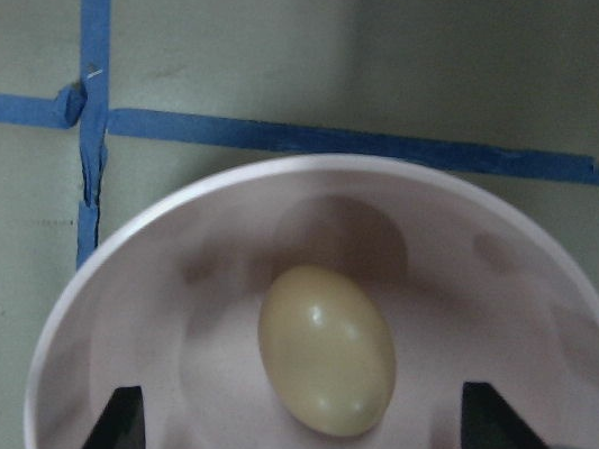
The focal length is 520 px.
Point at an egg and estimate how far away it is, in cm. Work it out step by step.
Pixel: (324, 333)
Edges: (327, 269), (327, 433)
Size in the image = 433 − 269 = 164 px
Physical size ≈ 5.2 cm
Distance = focal length × physical size / size in the image = 520 × 5.2 / 164 = 16.5 cm
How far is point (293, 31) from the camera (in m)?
0.17
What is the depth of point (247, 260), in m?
0.18
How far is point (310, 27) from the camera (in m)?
0.17
